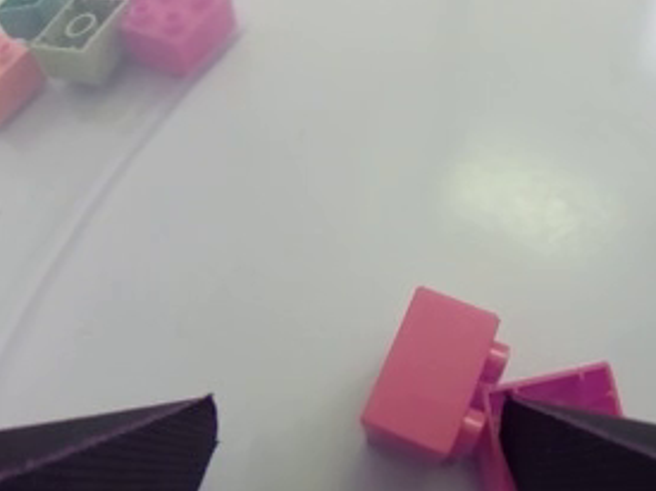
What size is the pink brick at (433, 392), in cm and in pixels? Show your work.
Real size: about 3.0 cm
Edge pixels: (412, 449), (467, 304)
Size in pixels = sqrt((467 - 412)^2 + (449 - 304)^2) = 155 px
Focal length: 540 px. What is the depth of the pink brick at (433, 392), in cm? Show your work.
Distance = focal length * real size / size in pixels = 540 * 3.0 / 155 = 10.5 cm
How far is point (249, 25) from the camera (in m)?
0.201
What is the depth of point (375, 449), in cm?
13.2
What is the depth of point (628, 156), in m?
0.166
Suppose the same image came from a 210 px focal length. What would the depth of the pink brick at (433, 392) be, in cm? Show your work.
Distance = focal length * real size / size in pixels = 210 * 3.0 / 155 = 4.1 cm
